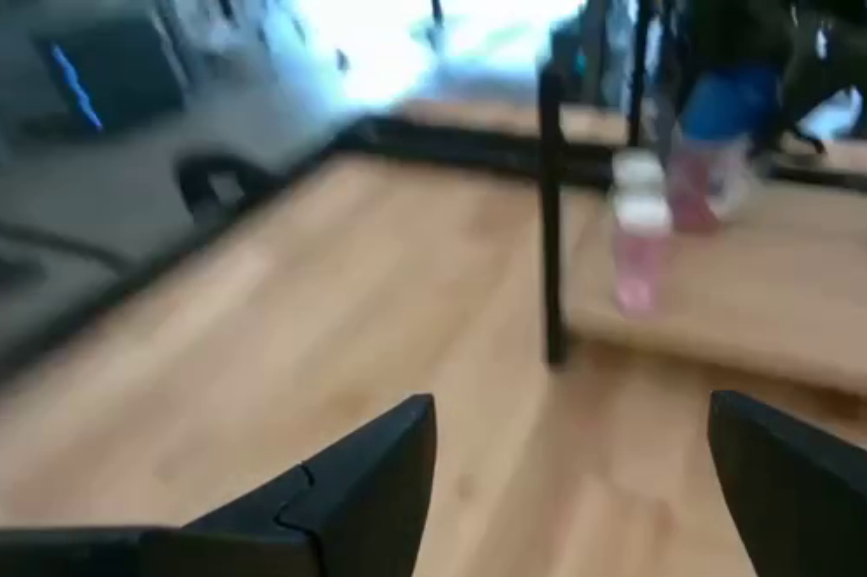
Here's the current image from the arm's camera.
How wide do my fingers need to spread to hold the blue cap @ column 733, row 98 in inches? A rough figure will do. Number only.
2
Estimate the camera's range to the blue cap @ column 733, row 98. Give it in inches. A rough figure will do. Number only.
12
